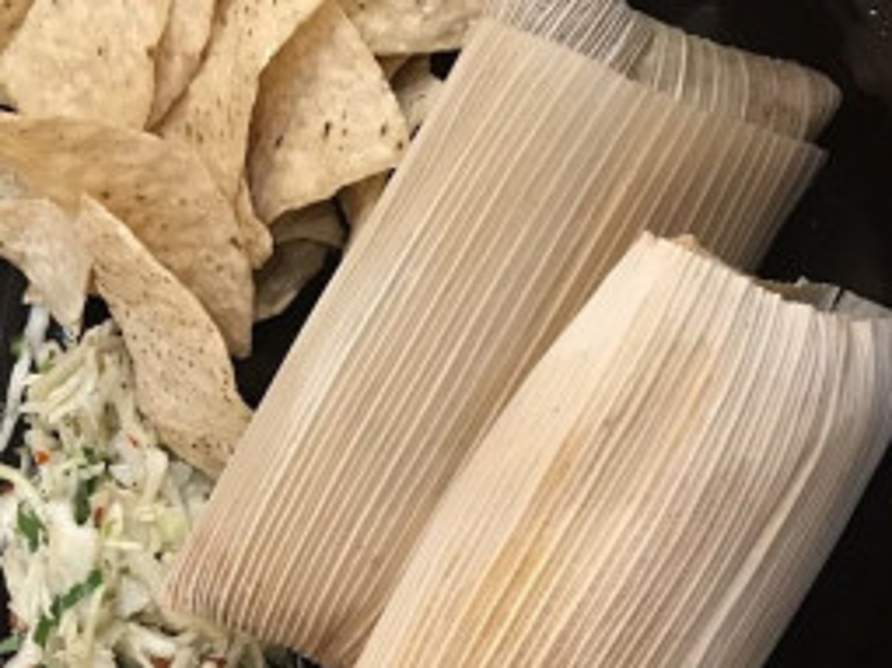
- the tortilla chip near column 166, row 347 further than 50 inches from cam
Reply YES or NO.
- NO
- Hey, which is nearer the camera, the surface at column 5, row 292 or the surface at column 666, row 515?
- the surface at column 666, row 515
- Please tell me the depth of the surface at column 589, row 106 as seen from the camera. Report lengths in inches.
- 21.5 inches
